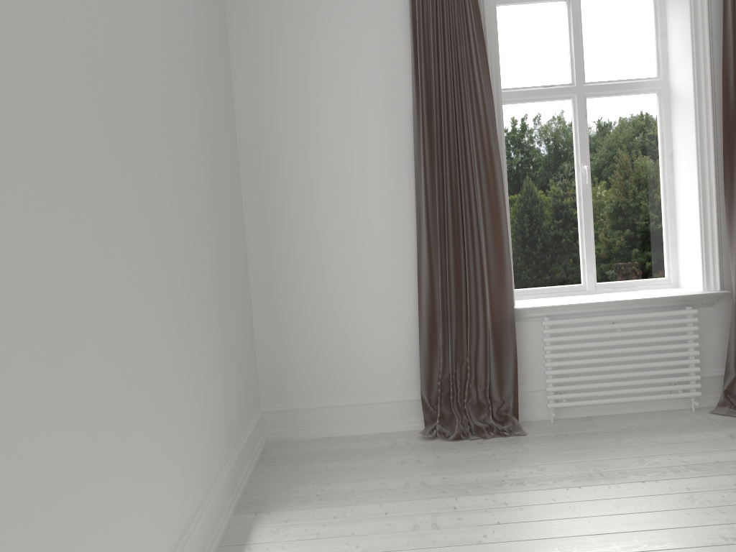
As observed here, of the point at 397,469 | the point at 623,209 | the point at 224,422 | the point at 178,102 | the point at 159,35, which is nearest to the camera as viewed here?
the point at 159,35

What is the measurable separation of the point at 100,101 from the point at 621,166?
330 cm

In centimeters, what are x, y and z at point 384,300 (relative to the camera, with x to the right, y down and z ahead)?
(9, 14, 371)

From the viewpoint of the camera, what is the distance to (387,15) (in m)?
3.62

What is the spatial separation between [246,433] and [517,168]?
2.29m

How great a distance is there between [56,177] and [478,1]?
2.80 metres

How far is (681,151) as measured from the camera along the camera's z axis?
389cm

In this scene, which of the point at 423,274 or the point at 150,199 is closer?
the point at 150,199

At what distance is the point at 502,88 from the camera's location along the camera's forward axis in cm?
400

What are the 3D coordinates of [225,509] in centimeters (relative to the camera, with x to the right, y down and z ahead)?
(-59, 97, 266)

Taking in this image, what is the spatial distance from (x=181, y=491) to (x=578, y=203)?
297 cm

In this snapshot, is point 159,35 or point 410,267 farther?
point 410,267

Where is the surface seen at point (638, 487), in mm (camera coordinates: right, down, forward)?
(1146, 896, 2699)

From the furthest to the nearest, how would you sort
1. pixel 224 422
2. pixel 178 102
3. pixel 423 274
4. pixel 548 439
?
1. pixel 423 274
2. pixel 548 439
3. pixel 224 422
4. pixel 178 102

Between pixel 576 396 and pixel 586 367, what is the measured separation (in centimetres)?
17

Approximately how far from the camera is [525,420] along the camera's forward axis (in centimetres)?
374

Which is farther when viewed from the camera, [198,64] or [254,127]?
[254,127]

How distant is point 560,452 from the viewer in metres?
3.19

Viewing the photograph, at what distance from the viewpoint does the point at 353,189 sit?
3.67 metres

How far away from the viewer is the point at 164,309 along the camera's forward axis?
2090mm

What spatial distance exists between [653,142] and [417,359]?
2039mm

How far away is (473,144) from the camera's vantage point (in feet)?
11.7

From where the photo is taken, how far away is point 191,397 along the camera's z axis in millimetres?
2327
